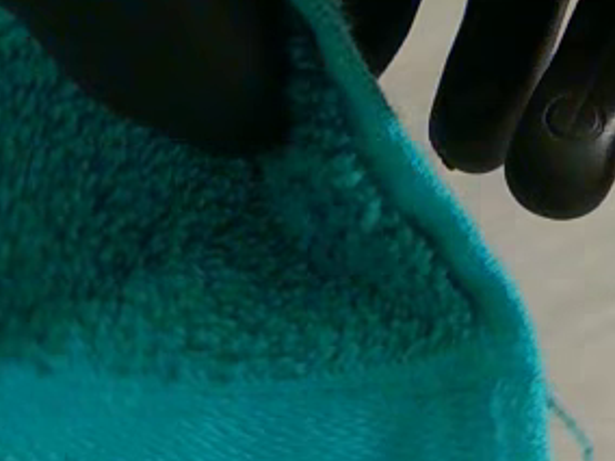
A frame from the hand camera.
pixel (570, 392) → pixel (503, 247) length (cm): 11.0
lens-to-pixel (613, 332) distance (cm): 56.1
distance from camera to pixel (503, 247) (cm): 56.6
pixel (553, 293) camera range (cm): 56.4
